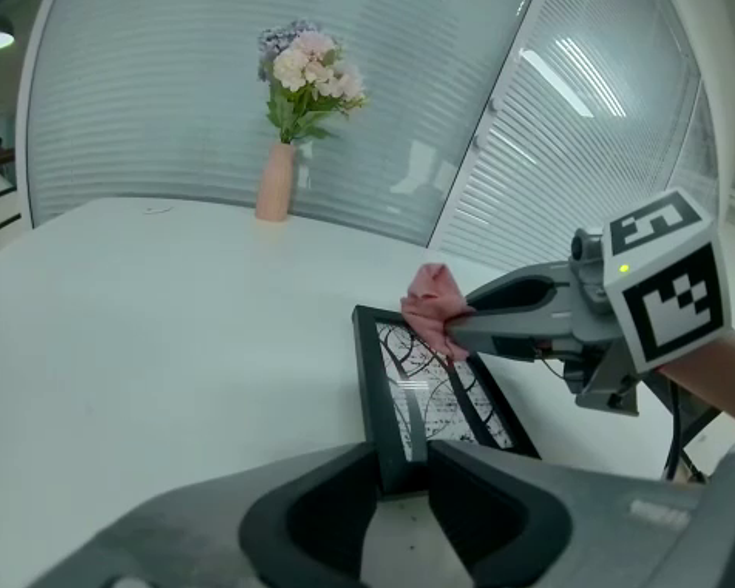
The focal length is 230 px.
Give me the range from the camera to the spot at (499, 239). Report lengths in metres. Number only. 0.586
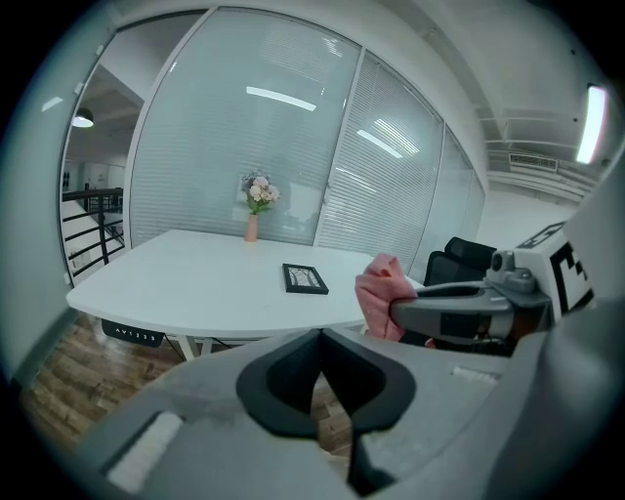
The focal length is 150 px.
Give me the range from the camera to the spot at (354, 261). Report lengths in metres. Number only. 0.751
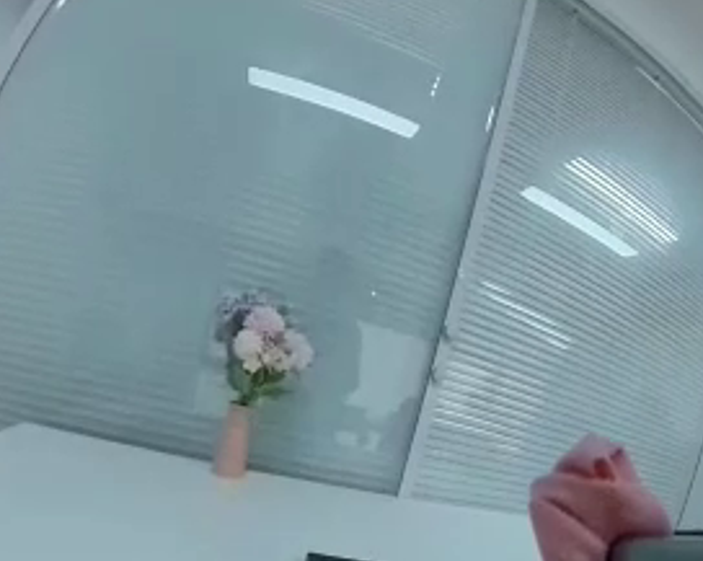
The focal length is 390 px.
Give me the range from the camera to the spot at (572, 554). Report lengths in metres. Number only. 0.112
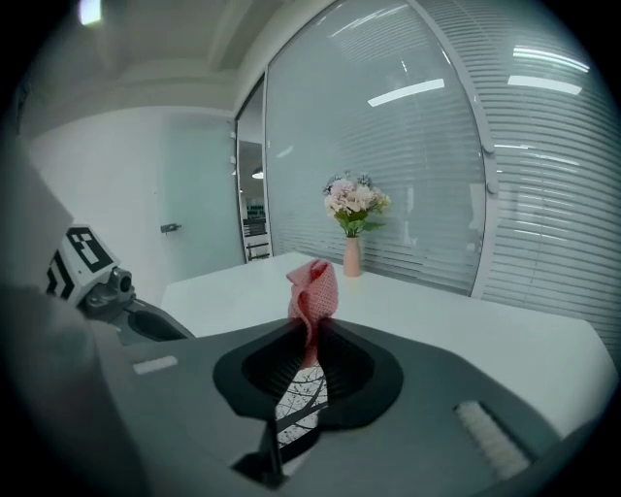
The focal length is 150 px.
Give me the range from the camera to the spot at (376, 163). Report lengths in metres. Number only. 0.400
